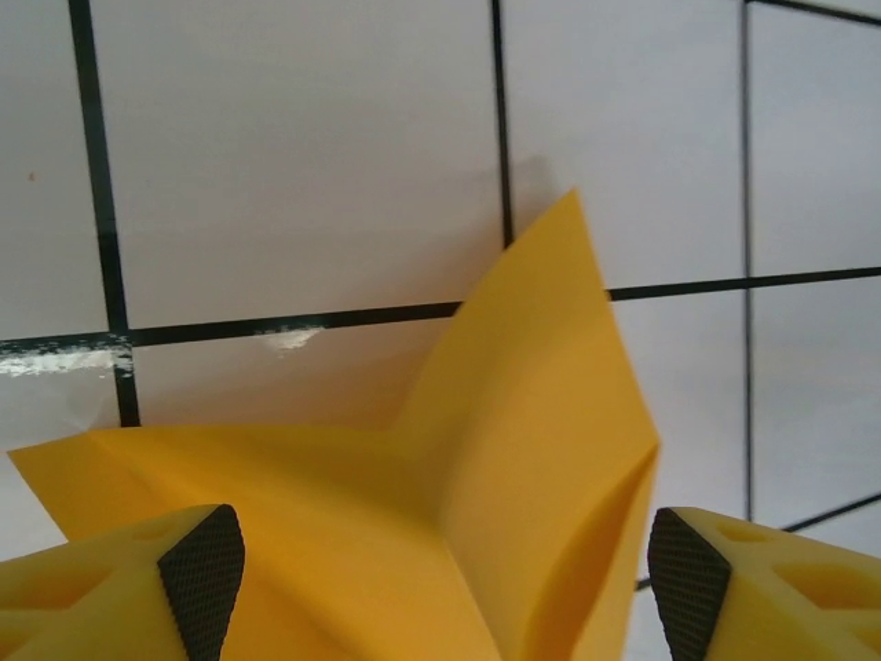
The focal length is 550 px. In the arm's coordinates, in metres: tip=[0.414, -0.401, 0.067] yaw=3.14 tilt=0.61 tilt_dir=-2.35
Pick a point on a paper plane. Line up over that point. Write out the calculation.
Paper plane: pixel (523, 415)
Where the gripper would land: (360, 461)
Error right in the image ~ 0.050 m
Error up in the image ~ 0.008 m
Image right, in the arm's axes = (cos(yaw), sin(yaw)) = (cos(3.14), sin(3.14)) = (-1.000, 0.002)
Image up, in the arm's axes = (-sin(yaw), cos(yaw)) = (-0.002, -1.000)
Move = error right * image right + error up * image up = 0.050 * (-1.000, 0.002) + 0.008 * (-0.002, -1.000) = (-0.050, -0.008) m
Target = tip + move = (0.414, -0.401) + (-0.050, -0.008) = (0.364, -0.409) m
Distance to move = sqrt((-0.050)**2 + (-0.008)**2) = 0.051 m
Already lined up (within 0.02 m)? 0.051 >= 0.02, so no
